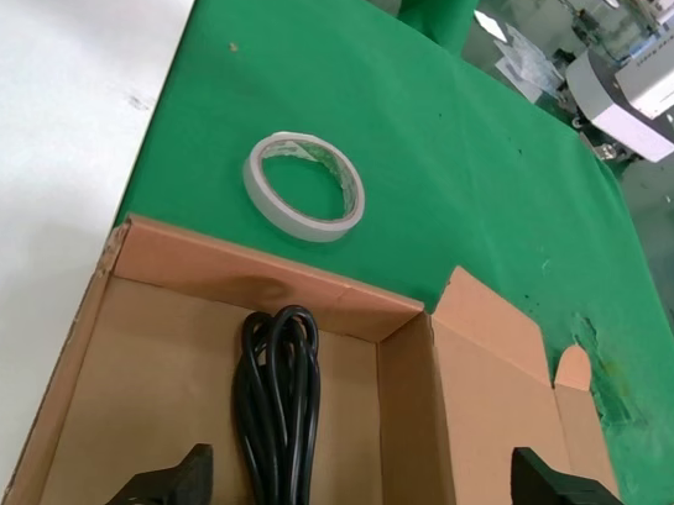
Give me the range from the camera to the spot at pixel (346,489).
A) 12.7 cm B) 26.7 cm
B)
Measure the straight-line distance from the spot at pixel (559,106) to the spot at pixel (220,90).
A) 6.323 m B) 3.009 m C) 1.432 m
B)
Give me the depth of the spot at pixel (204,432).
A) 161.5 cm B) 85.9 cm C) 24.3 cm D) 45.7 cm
C)
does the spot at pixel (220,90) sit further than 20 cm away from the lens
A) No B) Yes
B)
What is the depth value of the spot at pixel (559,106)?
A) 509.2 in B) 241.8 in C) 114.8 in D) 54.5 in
C)
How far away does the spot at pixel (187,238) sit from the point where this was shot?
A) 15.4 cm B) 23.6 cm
B)
